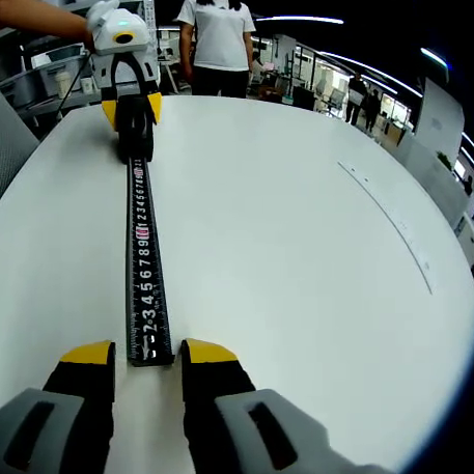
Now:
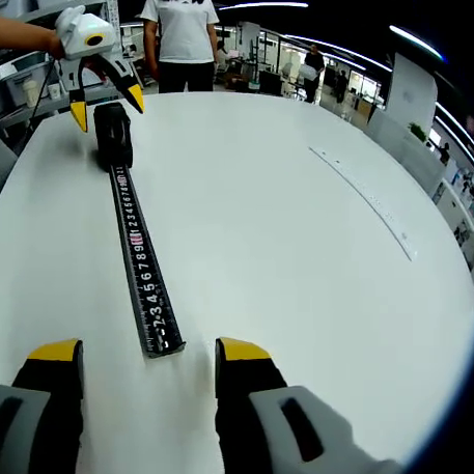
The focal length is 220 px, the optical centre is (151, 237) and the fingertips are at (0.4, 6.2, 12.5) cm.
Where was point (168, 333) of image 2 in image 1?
[158, 341]
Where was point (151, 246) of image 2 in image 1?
[157, 242]
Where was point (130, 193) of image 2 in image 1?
[144, 186]
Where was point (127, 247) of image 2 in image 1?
[130, 240]
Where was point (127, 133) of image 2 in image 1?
[149, 125]
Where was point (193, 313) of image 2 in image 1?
[188, 319]
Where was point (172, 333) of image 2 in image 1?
[163, 342]
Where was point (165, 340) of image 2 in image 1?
[153, 349]
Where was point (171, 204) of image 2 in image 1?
[186, 203]
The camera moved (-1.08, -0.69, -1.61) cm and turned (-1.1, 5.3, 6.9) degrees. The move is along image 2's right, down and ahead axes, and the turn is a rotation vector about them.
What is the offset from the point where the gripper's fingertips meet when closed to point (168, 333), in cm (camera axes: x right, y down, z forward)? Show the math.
Match in image 1: (158, 341)
Lens distortion: small
With the camera's turn undone = (158, 341) rotated by (1.1, -5.3, -6.9) degrees = (150, 335)
Disparity in x = 150 - 168 = -18 px
Pixels from centre = 150 - 151 = -1 px
Depth = (focal length * move right - pixels from centre * move ahead) / disparity = (220 * (-1.08) - (-1) * (-1.61)) / (-18) = (-237.6 - 1.61) / (-18) = -239.21 / (-18) = 13.3 cm
Right of the camera ~ 1.1 cm
Down from the camera ~ 6.3 cm
Offset = (right, down, depth) - fingertips = (1.1, 6.3, 13.3) - (0.4, 6.2, 12.5) = (0.7, 0.1, 0.8) cm
Would the fingertips close on that exact spot? maybe
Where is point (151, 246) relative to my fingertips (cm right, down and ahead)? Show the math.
Match in image 1: (157, 242)
Lens distortion: small
With the camera's turn undone = (157, 242) rotated by (1.1, -5.3, -6.9) degrees = (137, 238)
Disparity in x = 137 - 151 = -14 px
Pixels from centre = 137 - 151 = -14 px
Depth = (focal length * move right - pixels from centre * move ahead) / disparity = (220 * (-1.08) - (-14) * (-1.61)) / (-14) = (-237.6 - 22.54) / (-14) = -260.14 / (-14) = 18.6 cm
Right of the camera = (x - centre x) * depth / focal length = (151 - 151) * 18.6 / 220 = 0.0 cm
Down from the camera = (y - centre y) * depth / focal length = (246 - 237) * 18.6 / 220 = 0.8 cm
Offset = (right, down, depth) - fingertips = (0.0, 0.8, 18.6) - (0.4, 6.2, 12.5) = (-0.4, -5.4, 6.1) cm
Would the fingertips close on that exact spot? no
